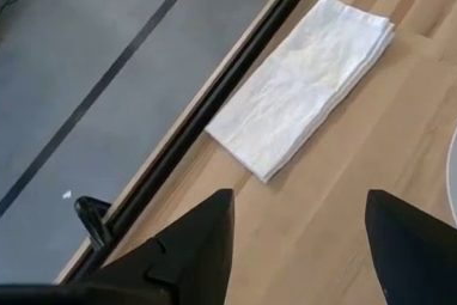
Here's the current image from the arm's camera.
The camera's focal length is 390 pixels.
What's the approach-axis offset to the white napkin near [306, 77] from the fingertips? Use mm.
About 371mm
